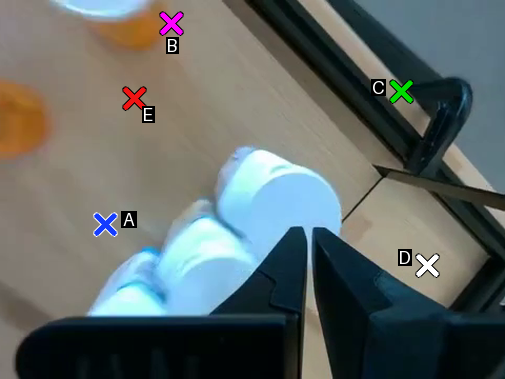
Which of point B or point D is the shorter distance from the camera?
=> Point B.
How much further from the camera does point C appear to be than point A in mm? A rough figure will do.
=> Approx. 45 mm.
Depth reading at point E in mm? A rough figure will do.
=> Approx. 199 mm.
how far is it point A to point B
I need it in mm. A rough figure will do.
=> Approx. 119 mm.
